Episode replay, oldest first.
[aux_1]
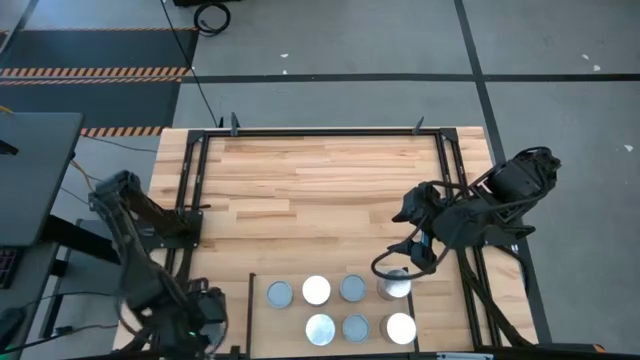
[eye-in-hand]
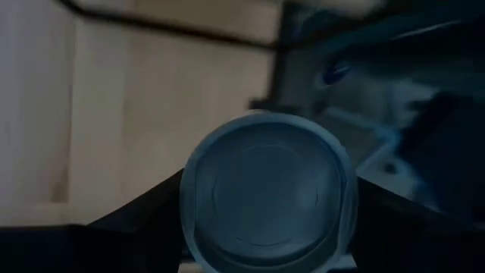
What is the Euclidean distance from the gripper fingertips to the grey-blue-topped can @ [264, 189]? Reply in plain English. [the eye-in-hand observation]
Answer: About 20 millimeters from the grey-blue-topped can @ [264, 189].
